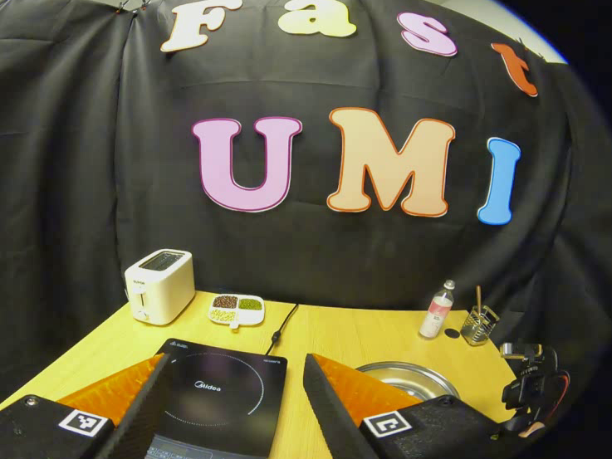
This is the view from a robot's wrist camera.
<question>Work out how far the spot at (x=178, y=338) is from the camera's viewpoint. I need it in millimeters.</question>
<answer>About 521 millimeters.</answer>
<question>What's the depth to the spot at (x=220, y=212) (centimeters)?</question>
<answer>About 71.7 centimeters.</answer>
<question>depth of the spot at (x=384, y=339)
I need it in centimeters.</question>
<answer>About 63.8 centimeters.</answer>
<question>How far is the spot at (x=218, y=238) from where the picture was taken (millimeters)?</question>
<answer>About 734 millimeters.</answer>
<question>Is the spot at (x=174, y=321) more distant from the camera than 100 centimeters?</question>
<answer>No.</answer>
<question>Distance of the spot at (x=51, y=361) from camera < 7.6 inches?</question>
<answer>No.</answer>
